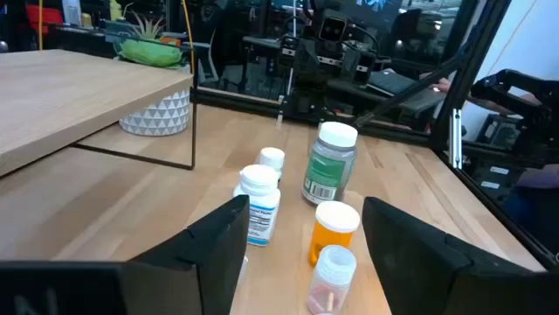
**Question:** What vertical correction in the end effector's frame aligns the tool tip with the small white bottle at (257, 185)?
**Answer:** Move the gripper 71 mm down.

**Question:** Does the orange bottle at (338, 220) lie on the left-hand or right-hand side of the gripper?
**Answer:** Right, I think.

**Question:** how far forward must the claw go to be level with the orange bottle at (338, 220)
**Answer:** The orange bottle at (338, 220) is 155 mm ahead.

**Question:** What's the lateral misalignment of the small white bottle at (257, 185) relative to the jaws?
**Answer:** I'd say 37 mm left.

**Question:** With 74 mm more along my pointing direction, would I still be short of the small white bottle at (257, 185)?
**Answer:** yes

